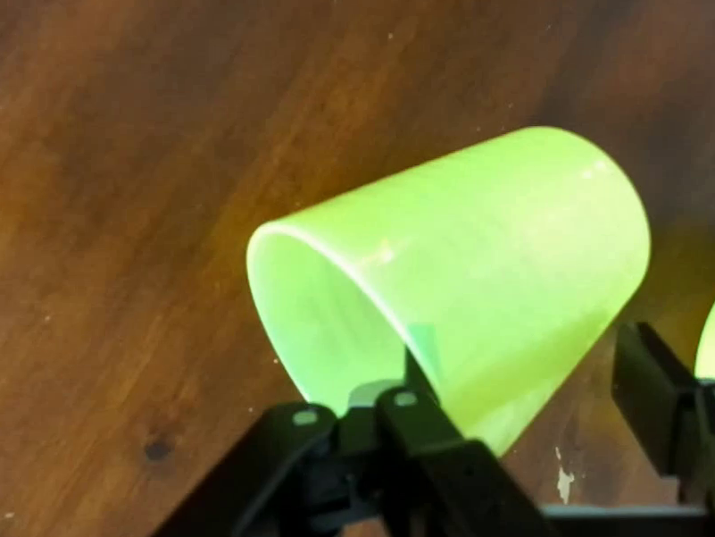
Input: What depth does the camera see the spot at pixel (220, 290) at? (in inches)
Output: around 6.9 inches
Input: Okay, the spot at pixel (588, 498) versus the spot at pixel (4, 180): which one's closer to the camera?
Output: the spot at pixel (4, 180)
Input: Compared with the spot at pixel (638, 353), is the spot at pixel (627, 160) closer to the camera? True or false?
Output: false
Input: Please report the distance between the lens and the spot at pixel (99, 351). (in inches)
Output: around 6.5 inches
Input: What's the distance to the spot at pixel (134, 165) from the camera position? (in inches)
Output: around 6.4 inches
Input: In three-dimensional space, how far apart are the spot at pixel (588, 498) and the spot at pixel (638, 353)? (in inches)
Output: around 4.7 inches
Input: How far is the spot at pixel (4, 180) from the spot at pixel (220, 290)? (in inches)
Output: around 2.1 inches
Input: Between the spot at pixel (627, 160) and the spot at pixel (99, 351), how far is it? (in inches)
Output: around 7.2 inches
